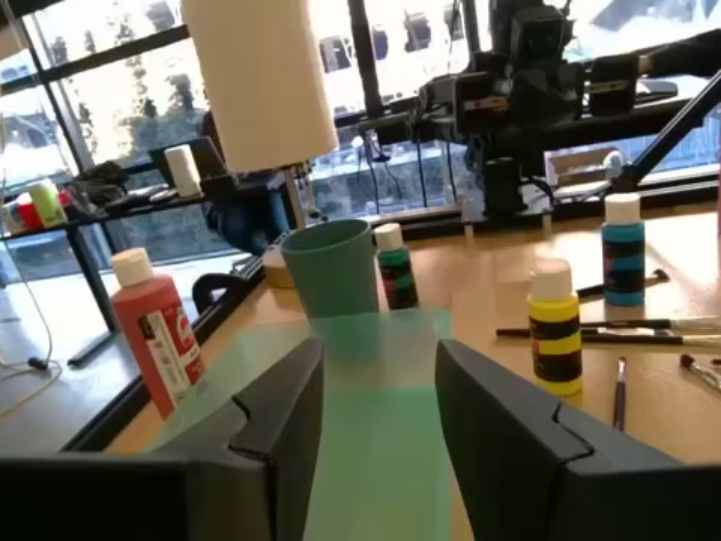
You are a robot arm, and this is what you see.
In this photo, of the blue bottle near [624, 232] and the white cap near [129, 262], the more distant one is the blue bottle.
The white cap near [129, 262] and the blue bottle near [624, 232] are 41 centimeters apart.
From one end to the other, the blue bottle near [624, 232] is roughly 10 centimeters.
